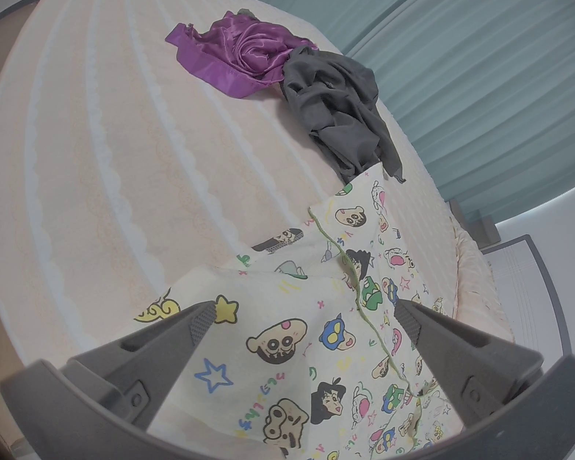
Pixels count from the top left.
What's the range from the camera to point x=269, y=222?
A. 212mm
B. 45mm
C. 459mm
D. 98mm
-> A
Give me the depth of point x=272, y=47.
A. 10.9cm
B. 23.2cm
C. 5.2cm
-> B
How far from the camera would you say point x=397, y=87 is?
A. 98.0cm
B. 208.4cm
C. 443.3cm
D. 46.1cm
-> A
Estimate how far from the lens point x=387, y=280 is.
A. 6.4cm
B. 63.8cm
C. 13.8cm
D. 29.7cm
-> D
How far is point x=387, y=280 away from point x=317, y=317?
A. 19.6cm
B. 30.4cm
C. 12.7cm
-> A
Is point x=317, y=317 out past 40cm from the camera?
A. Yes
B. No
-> B
